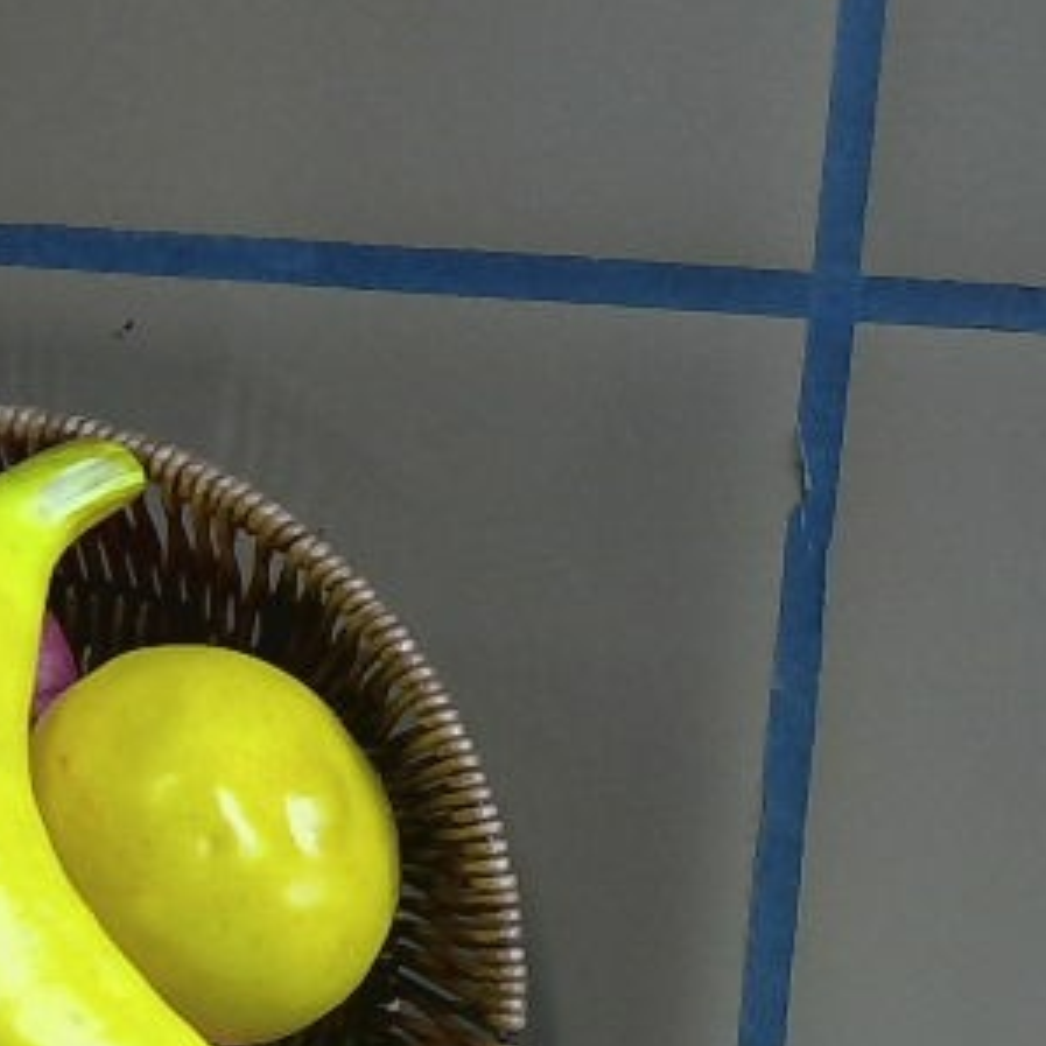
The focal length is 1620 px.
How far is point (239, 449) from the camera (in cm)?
36.2
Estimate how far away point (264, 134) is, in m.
0.361
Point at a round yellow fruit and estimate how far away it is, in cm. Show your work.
Location: (218, 820)
Opposite edges: (107, 663), (345, 996)
Span in the image = √((345 − 107)² + (996 − 663)²) = 409 px
Actual span ≈ 7.6 cm
Depth = focal length × actual span ÷ span in the image = 1620 × 7.6 ÷ 409 = 30.1 cm
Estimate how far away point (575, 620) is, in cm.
35.4
